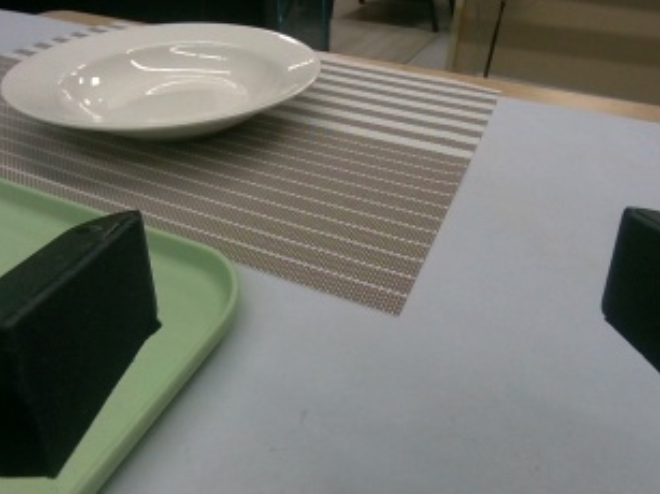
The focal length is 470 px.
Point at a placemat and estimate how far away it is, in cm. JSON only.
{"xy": [312, 190], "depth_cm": 27.5}
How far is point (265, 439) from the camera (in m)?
0.16
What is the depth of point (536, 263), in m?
0.23
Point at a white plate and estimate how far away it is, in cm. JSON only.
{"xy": [170, 80], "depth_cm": 38.4}
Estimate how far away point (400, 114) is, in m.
0.36
